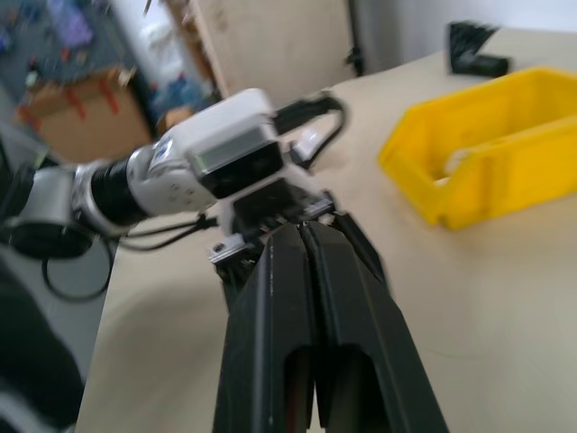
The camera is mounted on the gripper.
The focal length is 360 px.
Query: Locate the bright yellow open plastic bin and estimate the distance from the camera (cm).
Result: (487, 153), 26.0 centimeters
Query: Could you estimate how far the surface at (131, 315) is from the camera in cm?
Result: Roughly 33.6 centimeters.
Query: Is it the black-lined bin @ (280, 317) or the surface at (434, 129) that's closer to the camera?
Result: I'd need a view that shows the black-lined bin, and this one doesn't.
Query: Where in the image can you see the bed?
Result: I'd need a view that shows the bed, and this one doesn't.
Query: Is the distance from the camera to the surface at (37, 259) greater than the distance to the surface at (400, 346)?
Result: yes
